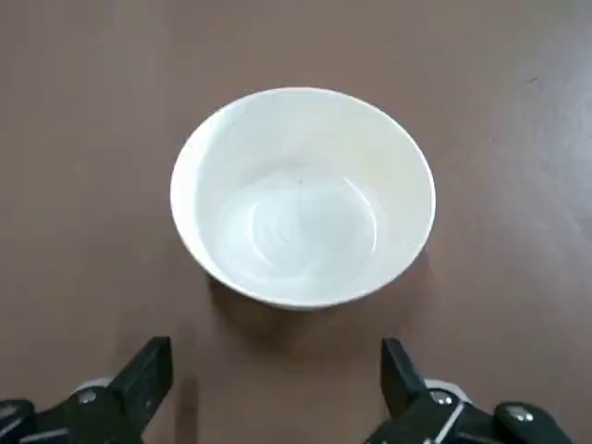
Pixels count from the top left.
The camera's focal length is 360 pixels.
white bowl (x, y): <302, 194>
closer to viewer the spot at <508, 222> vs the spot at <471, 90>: spot at <508, 222>
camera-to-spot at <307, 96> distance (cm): 18.2
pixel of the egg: No egg visible
